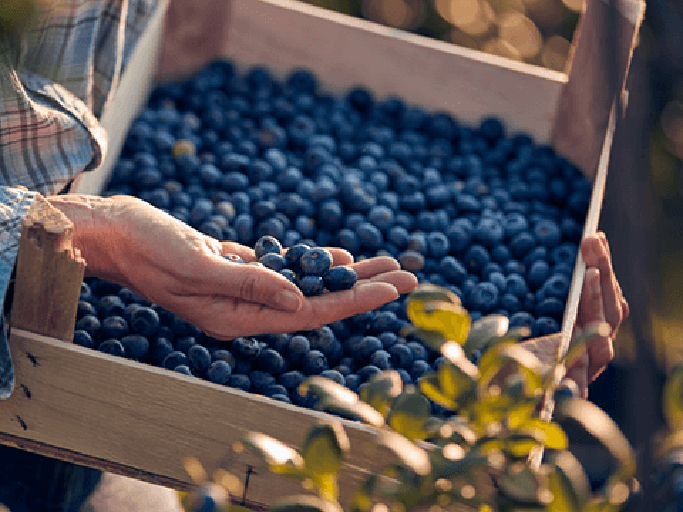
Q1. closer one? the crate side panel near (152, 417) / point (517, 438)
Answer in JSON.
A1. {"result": "point (517, 438)"}

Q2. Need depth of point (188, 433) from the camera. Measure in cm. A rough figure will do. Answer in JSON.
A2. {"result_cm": 56}

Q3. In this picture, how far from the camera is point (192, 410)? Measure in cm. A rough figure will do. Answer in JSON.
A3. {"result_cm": 55}

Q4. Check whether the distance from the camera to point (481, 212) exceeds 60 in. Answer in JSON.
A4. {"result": false}

